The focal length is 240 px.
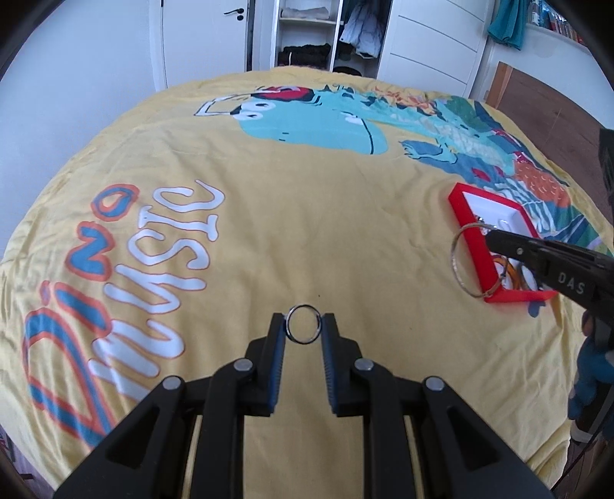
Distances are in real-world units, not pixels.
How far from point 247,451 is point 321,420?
2.55 inches

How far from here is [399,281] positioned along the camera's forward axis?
24.6 centimetres

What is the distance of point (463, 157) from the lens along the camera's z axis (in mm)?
479

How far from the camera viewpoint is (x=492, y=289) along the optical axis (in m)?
0.231

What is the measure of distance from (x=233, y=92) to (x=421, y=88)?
1.279 metres

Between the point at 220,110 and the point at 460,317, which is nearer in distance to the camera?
the point at 460,317

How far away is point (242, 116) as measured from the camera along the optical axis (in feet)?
1.515

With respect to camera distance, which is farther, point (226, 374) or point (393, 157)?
point (393, 157)

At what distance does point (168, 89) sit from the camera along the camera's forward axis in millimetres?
727

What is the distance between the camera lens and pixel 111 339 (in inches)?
6.14

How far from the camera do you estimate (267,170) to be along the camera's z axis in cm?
33.5

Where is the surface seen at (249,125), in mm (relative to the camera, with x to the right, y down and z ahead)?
(-114, -281, 429)

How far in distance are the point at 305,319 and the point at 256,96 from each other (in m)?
0.661

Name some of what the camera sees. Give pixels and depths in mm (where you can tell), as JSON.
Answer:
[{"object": "yellow bedspread", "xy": [268, 238], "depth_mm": 262}, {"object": "wardrobe", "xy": [307, 35]}, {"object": "thin bangle", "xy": [466, 260]}, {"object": "small ring", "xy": [302, 323]}]

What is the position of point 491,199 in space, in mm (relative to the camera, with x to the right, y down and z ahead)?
(356, -114, 334)

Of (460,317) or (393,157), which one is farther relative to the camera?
(393,157)

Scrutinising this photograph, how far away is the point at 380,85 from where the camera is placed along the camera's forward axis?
0.864 meters

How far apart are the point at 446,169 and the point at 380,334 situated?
1.325 ft
